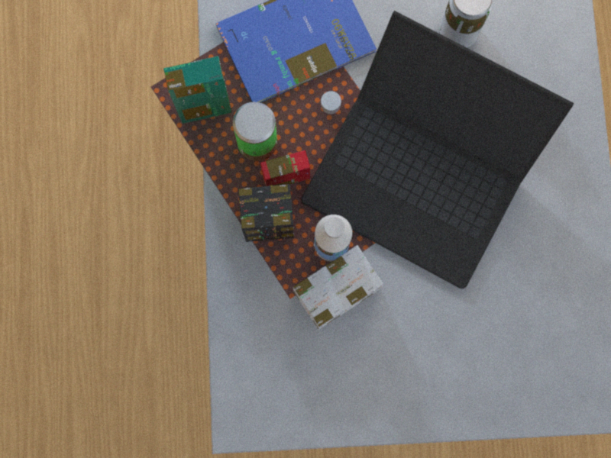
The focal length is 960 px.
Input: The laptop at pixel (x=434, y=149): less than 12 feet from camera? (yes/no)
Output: Yes
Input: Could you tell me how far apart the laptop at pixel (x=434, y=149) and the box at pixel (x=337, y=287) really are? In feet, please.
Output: 1
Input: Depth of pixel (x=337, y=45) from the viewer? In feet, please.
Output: 5
